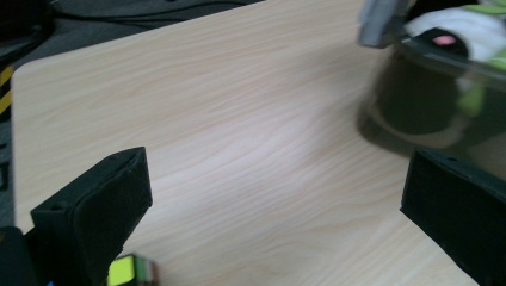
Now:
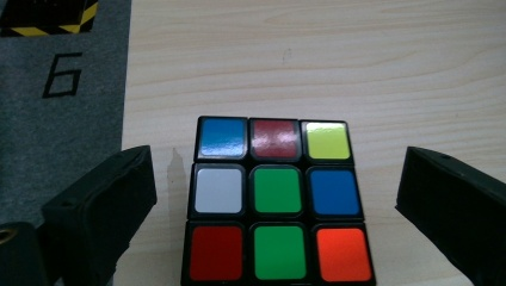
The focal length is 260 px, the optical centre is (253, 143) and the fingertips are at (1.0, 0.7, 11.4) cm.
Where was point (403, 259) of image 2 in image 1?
out of view
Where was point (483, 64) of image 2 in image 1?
[278, 138]
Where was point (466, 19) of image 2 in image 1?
[267, 102]
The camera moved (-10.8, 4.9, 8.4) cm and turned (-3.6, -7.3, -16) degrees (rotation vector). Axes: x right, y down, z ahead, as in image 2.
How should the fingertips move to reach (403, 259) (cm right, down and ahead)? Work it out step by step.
Same point in image 1: out of view, so can't triangulate
Depth ≈ 13.0 cm
Right of the camera = (x − centre x) × depth ÷ focal length = (403 − 253) × 13.0 ÷ 260 = 7.5 cm
Down from the camera = (y − centre y) × depth ÷ focal length = (259 − 143) × 13.0 ÷ 260 = 5.8 cm
Offset = (right, down, depth) − fingertips = (7.5, 5.8, 13.0) − (1.0, 0.7, 11.4) = (6.5, 5.1, 1.6) cm
Would the fingertips close on that exact spot? no
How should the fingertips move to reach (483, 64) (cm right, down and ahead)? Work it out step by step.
Same point in image 1: (278, 138)
Lens distortion: small
With the camera's turn undone = (278, 138) rotated by (3.6, 7.3, 16) degrees = (314, 133)
Disparity in x = 314 − 483 = -169 px
Pixels from centre = 314 − 253 = 61 px
Depth = (focal length × move right − pixels from centre × move ahead) ÷ disparity = (260 × (-10.8) − 61 × 8.4) ÷ (-169) = (-2808 − 512.4) ÷ (-169) = -3320.4 ÷ (-169) = 19.6 cm
Right of the camera ≈ 17.6 cm
Down from the camera ≈ -6.0 cm
Offset = (right, down, depth) − fingertips = (17.6, -6.0, 19.6) − (1.0, 0.7, 11.4) = (16.6, -6.7, 8.2) cm
Would the fingertips close on that exact spot? no
